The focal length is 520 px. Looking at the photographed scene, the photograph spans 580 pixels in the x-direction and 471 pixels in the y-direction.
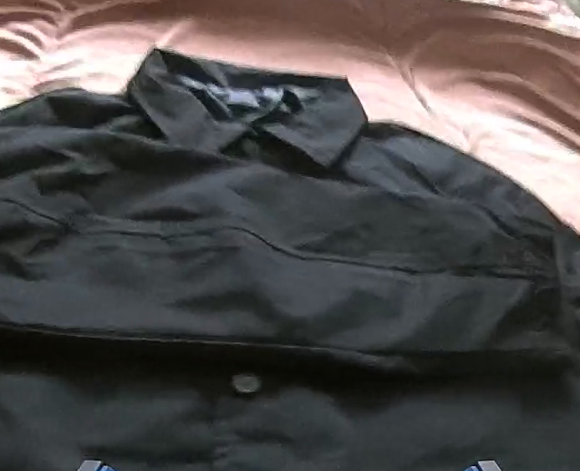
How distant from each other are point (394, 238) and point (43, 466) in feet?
0.772

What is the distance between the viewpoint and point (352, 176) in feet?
1.195

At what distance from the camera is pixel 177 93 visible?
38.2 centimetres

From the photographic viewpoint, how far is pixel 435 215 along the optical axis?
0.337 metres

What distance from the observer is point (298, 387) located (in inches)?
8.97

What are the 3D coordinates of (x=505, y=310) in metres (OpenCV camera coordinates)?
(0.123, 0.039, 0.272)

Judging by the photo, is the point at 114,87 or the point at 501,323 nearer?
the point at 501,323

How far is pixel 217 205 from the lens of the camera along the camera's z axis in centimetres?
30.3

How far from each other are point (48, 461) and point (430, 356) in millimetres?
186

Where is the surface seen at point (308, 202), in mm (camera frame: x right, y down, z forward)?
(12, -21, 326)

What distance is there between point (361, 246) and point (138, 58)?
12.32 inches

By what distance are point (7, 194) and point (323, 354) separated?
0.639 ft

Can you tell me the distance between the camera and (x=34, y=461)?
170 millimetres

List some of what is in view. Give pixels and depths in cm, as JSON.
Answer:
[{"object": "black button-up shirt", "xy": [196, 331], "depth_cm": 22.9}]

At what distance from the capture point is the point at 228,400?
0.217 metres

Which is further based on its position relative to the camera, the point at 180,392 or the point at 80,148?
the point at 80,148

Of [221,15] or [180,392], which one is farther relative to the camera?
[221,15]

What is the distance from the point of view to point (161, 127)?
0.351 m
